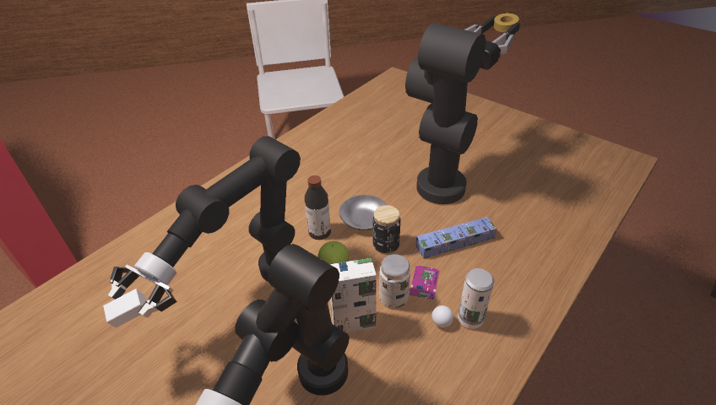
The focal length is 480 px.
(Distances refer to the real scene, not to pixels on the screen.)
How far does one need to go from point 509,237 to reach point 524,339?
28.2 centimetres

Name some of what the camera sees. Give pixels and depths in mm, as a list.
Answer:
- can (475,298): 906 mm
- ball (442,316): 955 mm
- bottle (317,209): 1104 mm
- card (425,282): 1068 mm

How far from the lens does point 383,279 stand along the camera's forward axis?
0.966 metres

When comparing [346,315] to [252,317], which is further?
[346,315]

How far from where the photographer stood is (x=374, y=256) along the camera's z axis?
1129mm

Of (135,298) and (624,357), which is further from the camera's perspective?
(624,357)

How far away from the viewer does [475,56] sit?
38.92 inches

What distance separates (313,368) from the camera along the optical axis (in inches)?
33.70

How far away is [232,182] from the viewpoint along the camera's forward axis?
2.910 ft

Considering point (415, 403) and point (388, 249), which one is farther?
point (388, 249)

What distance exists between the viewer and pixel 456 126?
1.112 meters

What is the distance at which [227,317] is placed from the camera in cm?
101.0

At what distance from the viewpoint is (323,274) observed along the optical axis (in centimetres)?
67.0

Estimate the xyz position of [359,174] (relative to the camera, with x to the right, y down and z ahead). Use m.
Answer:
(0.004, -0.080, 1.357)

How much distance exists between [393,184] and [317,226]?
28.5 cm

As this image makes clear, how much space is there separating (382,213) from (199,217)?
40.9 centimetres

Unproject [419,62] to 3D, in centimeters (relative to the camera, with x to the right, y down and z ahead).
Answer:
(13.0, -29.6, 102.1)

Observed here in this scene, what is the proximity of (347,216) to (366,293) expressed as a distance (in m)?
0.347
